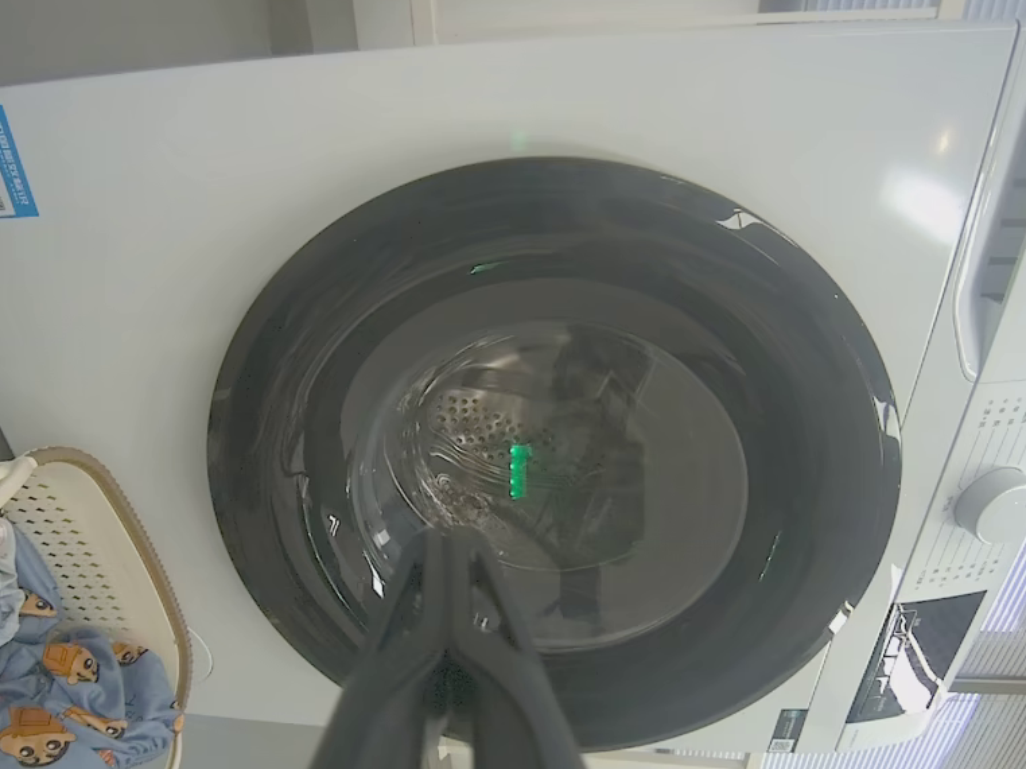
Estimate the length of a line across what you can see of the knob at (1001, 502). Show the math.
Real size ≈ 5.0 cm
Opposite edges: (975, 536), (1024, 473)
Size in pixels = sqrt((1024 - 975)^2 + (536 - 473)^2) = 80 px
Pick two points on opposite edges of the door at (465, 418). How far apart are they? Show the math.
Real size ≈ 44.2 cm
Opposite edges: (225, 354), (891, 533)
Size in pixels = sqrt((891 - 225)^2 + (533 - 354)^2) = 690 px
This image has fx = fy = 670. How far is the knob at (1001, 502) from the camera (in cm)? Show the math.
Distance from the camera = focal length * real size / size in pixels = 670 * 5.0 / 80 = 41.9 cm
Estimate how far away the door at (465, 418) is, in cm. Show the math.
Distance from the camera = focal length * real size / size in pixels = 670 * 44.2 / 690 = 42.9 cm
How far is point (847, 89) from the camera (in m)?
0.323
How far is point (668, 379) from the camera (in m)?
0.444
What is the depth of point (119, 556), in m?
0.530
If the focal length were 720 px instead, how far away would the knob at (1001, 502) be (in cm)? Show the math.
Distance from the camera = focal length * real size / size in pixels = 720 * 5.0 / 80 = 45.0 cm
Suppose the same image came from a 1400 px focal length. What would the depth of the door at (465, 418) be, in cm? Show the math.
Distance from the camera = focal length * real size / size in pixels = 1400 * 44.2 / 690 = 89.7 cm
